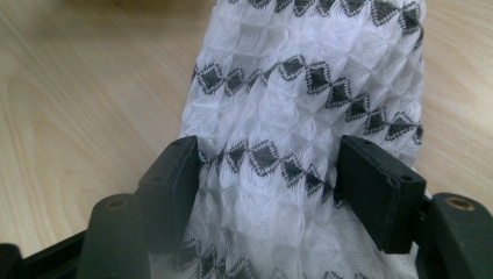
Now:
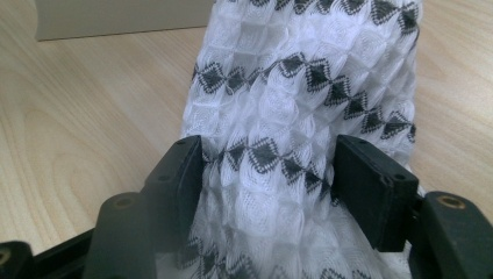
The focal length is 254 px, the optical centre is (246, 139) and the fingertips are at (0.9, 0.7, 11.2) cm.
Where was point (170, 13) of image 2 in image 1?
[177, 17]
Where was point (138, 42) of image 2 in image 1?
[142, 44]
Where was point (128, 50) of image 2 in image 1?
[131, 52]
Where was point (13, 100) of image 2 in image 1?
[23, 112]
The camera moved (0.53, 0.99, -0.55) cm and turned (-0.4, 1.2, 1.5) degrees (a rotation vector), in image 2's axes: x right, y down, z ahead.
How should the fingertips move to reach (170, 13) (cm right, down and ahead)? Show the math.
Same point in image 1: (177, 17)
Lens distortion: small
Without the rotation = (177, 17) rotated by (0.4, -1.2, -1.5) degrees = (168, 16)
Disparity in y = 16 - 13 = 3 px, too small to triangulate
Depth by eye: about 16.7 cm
Right of the camera = (x - centre x) * depth / focal length = (170 - 246) * 16.7 / 254 = -5.0 cm
Down from the camera = (y - centre y) * depth / focal length = (13 - 139) * 16.7 / 254 = -8.3 cm
Offset = (right, down, depth) - fingertips = (-5.0, -8.3, 16.7) - (0.9, 0.7, 11.2) = (-5.9, -9.0, 5.5) cm
Between the fingers? no
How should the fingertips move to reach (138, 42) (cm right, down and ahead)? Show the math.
Same point in image 1: (142, 44)
Lens distortion: small
Without the rotation = (142, 44) rotated by (0.4, -1.2, -1.5) degrees = (133, 44)
Disparity in x = 133 - 138 = -5 px, too small to triangulate
Depth by eye: about 15.6 cm
Right of the camera = (x - centre x) * depth / focal length = (138 - 246) * 15.6 / 254 = -6.6 cm
Down from the camera = (y - centre y) * depth / focal length = (42 - 139) * 15.6 / 254 = -6.0 cm
Offset = (right, down, depth) - fingertips = (-6.6, -6.0, 15.6) - (0.9, 0.7, 11.2) = (-7.5, -6.7, 4.4) cm
Between the fingers? no
